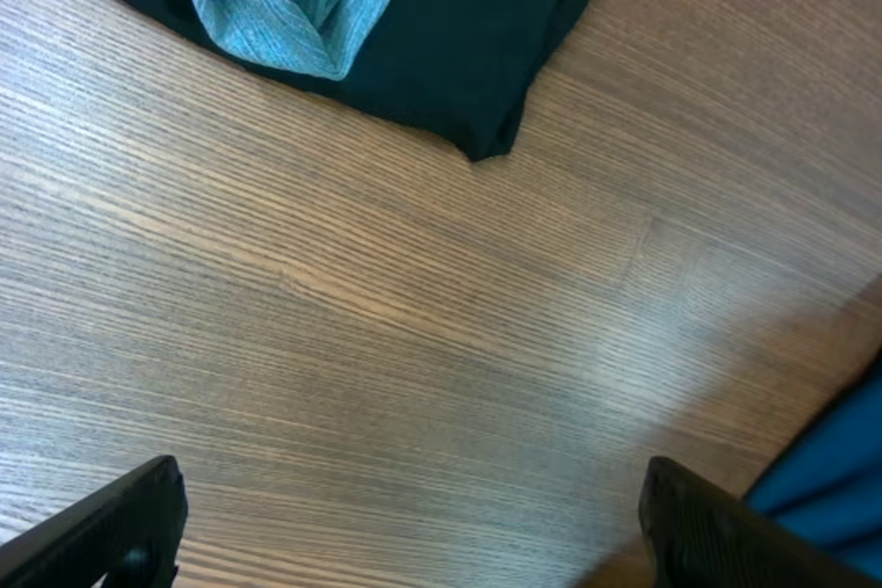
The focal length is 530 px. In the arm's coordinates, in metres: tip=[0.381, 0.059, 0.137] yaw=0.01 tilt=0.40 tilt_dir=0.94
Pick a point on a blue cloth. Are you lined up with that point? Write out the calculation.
Blue cloth: at (846, 490)
Where the gripper would land: (332, 324)
Offset right in the image ≈ 0.302 m
Offset up in the image ≈ -0.108 m
Image right, in the arm's axes = (cos(yaw), sin(yaw)) = (cos(0.01), sin(0.01)) = (1.000, 0.010)
Image up, in the arm's axes = (-sin(yaw), cos(yaw)) = (-0.010, 1.000)
Move = offset right × image right + offset up × image up = 0.302 × (1.000, 0.010) + (-0.108) × (-0.010, 1.000) = (0.303, -0.105) m
Target = tip + move = (0.381, 0.059) + (0.303, -0.105) = (0.684, -0.046) m
Distance to move = √(0.303² + (-0.105)²) = 0.321 m
Lined up (within 0.02 m)? 0.321 ≥ 0.02, so no
